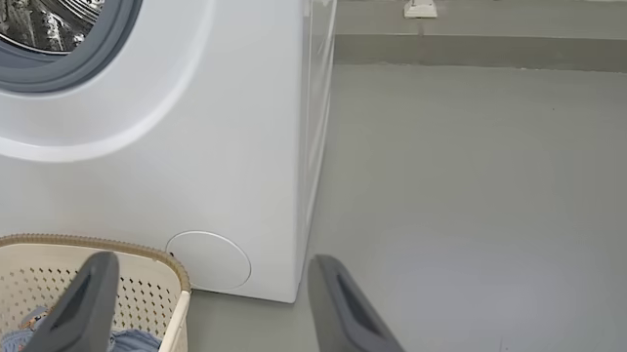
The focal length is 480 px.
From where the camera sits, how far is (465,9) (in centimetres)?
122.7

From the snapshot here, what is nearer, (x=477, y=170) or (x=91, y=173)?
(x=91, y=173)

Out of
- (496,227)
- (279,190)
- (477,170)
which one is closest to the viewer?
(279,190)

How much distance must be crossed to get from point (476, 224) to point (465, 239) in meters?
0.036

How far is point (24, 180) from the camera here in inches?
20.03

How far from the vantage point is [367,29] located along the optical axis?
1126 millimetres

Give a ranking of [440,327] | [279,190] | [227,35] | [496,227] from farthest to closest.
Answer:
[496,227]
[440,327]
[279,190]
[227,35]

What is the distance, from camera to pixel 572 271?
0.679 meters

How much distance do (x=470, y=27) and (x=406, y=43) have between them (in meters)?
0.134

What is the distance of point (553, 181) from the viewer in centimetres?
82.7

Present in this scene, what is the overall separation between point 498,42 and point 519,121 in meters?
0.232

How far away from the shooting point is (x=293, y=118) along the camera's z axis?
1.391 feet

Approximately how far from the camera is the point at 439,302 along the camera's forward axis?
2.055ft

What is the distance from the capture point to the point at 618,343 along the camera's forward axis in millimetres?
597

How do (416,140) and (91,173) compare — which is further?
(416,140)

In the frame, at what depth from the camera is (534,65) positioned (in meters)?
1.134

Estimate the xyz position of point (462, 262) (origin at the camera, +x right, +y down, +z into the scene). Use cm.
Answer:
(18.4, 11.3, 68.3)

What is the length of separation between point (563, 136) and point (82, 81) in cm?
79.3

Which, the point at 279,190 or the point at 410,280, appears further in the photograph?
the point at 410,280

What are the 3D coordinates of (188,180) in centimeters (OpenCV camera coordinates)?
(-12.5, 0.6, 48.2)

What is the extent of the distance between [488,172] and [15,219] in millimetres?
704

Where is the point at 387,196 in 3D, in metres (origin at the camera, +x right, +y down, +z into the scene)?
(0.106, 0.033, 0.787)

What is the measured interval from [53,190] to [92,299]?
0.509 metres
